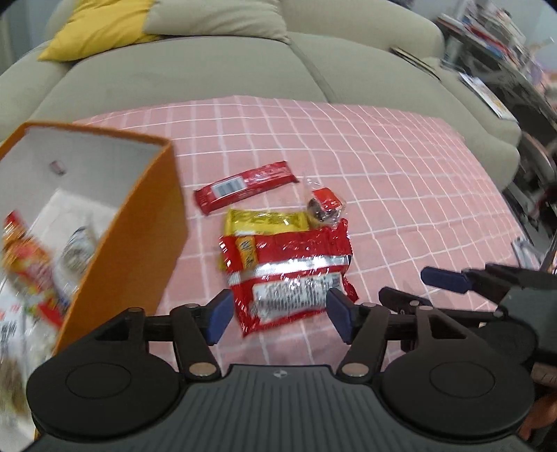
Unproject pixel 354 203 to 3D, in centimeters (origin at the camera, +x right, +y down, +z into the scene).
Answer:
(9.2, -3.5, 31.2)

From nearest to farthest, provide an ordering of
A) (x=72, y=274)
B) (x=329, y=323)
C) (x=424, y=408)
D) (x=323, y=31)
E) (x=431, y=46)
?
(x=424, y=408), (x=72, y=274), (x=329, y=323), (x=323, y=31), (x=431, y=46)

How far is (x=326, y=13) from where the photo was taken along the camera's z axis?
0.766 metres

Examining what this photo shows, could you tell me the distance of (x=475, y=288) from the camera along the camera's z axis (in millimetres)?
162

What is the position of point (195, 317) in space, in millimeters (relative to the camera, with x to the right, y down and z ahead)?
(-35, 35, 98)

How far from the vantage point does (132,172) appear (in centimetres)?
19.0

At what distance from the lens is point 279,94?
45.9 cm

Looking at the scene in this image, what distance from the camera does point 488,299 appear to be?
14.9 cm

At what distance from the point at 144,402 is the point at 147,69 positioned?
2.005ft

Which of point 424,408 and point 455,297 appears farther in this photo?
point 455,297

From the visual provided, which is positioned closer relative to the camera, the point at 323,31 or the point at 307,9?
the point at 307,9

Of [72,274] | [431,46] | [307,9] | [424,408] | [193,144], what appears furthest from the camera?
[431,46]

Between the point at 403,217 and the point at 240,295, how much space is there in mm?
235

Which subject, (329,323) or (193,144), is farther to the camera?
(193,144)

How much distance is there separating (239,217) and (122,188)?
12.1 cm

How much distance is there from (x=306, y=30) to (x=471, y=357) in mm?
1122

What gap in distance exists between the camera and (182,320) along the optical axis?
8.7 centimetres

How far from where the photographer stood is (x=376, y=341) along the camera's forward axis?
71 mm

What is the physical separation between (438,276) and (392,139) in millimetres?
319

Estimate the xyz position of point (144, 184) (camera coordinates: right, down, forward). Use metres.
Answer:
(-0.081, -0.028, 0.138)

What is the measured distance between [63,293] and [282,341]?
0.183 m

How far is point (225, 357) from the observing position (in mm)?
191

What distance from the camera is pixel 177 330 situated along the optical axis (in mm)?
79
